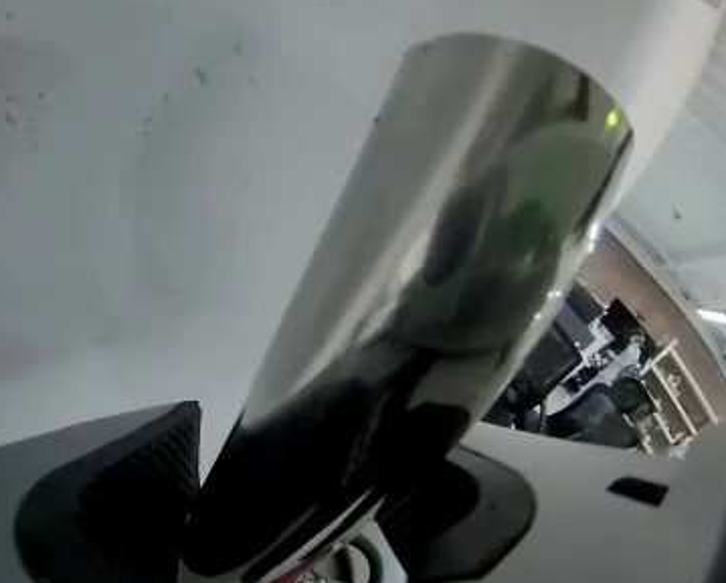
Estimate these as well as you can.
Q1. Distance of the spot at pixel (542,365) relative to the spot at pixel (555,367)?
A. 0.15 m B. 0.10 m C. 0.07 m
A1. C

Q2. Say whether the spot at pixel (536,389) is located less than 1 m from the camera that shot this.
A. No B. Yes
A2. A

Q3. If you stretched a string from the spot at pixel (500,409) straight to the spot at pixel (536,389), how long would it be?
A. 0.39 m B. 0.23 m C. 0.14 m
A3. B

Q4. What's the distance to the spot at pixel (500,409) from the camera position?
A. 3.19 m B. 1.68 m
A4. B

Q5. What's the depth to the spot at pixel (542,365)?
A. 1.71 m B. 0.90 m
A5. A

